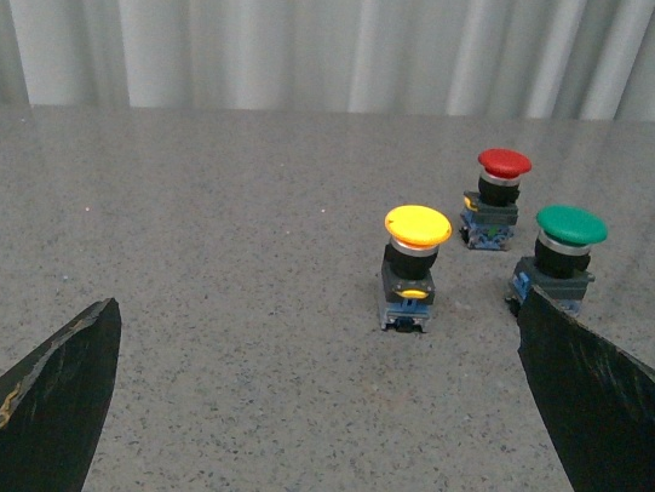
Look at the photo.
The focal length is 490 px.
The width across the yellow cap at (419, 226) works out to 3.8 cm.
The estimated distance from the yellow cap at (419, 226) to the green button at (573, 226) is 8.9 cm.
